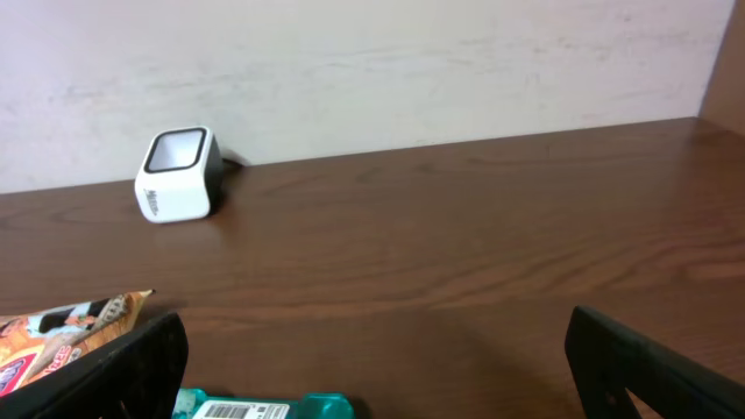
How far ahead, along the approach direction, is the orange wrapper near (50, 336) from the gripper fingers, in millimeters? Digits only.
124
Which way is the orange wrapper near (50, 336) from the fingertips, left or right, and how far, in millimeters?
left by 220
